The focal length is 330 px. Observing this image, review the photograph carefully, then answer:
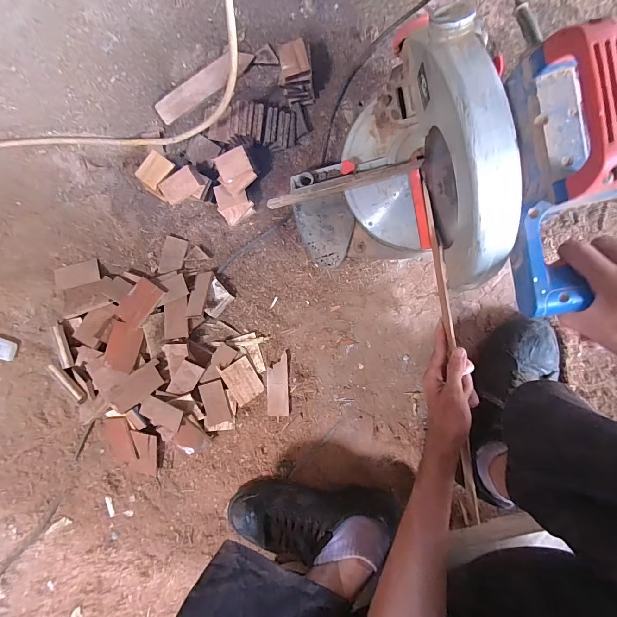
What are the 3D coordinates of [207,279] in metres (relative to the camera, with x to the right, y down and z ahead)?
(-0.162, -0.047, 0.523)

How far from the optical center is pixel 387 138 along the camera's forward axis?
1.482 ft

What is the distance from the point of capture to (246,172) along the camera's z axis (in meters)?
0.474

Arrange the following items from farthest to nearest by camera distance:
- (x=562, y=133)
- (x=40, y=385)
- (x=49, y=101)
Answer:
1. (x=40, y=385)
2. (x=49, y=101)
3. (x=562, y=133)

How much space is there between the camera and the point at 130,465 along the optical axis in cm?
57.2

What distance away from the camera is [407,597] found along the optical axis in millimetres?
317

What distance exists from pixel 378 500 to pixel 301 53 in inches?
26.56

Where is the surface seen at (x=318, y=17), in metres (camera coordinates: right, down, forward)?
(0.015, -0.432, 0.485)

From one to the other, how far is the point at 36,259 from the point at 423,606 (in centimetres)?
70.7

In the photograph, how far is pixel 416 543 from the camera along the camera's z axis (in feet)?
1.142

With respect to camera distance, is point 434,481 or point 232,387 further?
point 232,387

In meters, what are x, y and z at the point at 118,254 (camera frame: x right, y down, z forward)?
(-0.319, -0.090, 0.549)

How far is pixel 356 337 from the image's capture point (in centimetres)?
53.6

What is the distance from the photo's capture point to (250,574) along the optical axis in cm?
39.1

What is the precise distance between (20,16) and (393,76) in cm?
56.0

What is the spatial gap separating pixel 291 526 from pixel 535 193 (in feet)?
1.667

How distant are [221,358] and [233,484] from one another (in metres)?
0.227

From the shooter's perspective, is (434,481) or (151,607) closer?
(434,481)

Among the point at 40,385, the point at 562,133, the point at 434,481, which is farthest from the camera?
the point at 40,385

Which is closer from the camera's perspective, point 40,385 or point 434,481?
point 434,481

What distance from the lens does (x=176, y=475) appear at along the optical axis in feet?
1.912

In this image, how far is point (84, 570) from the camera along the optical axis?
0.602m

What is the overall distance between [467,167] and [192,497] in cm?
64.9
